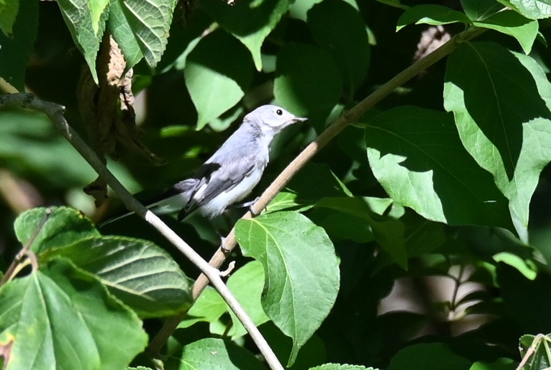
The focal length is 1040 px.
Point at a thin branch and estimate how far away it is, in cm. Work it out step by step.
Location: (305, 159)
Opposite edges: (148, 347), (473, 27)
Size in pixels = √((473 - 148)² + (347 - 27)²) = 456 px
True size ≈ 21.8 cm
Distance from the camera = focal length · true size / size in pixels = 1040 · 21.8 / 456 = 49.7 cm
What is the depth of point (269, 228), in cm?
49.4
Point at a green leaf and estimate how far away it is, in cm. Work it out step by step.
Location: (292, 271)
Opposite edges: (273, 213), (311, 335)
Size in pixels = √((311 - 273)² + (335 - 213)²) = 128 px
True size ≈ 5.9 cm
Distance from the camera = focal length · true size / size in pixels = 1040 · 5.9 / 128 = 47.9 cm
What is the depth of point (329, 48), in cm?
59.0
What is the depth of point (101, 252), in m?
0.42
